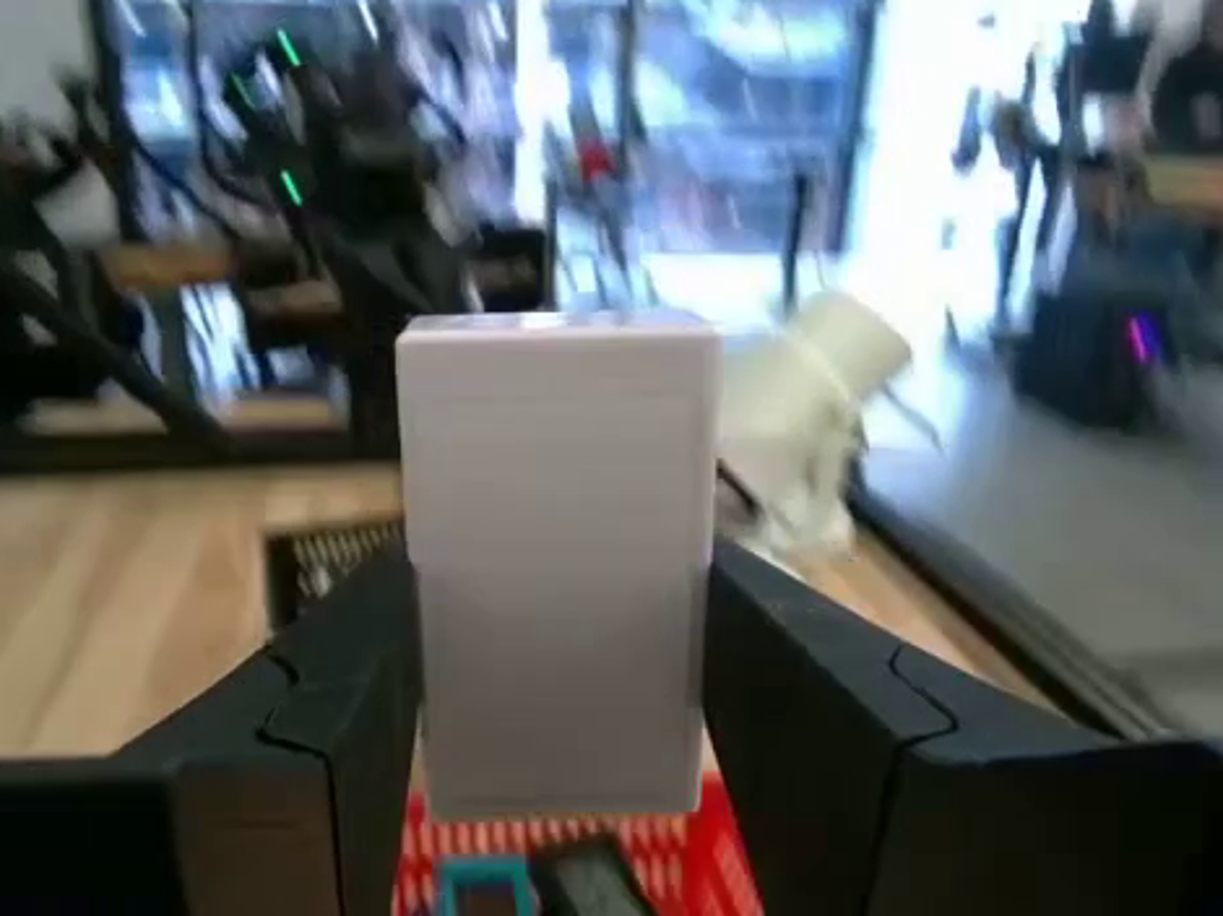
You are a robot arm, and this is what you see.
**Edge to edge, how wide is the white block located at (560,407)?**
Approximately 3.3cm.

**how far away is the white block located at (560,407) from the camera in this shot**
Maybe 9.0cm.

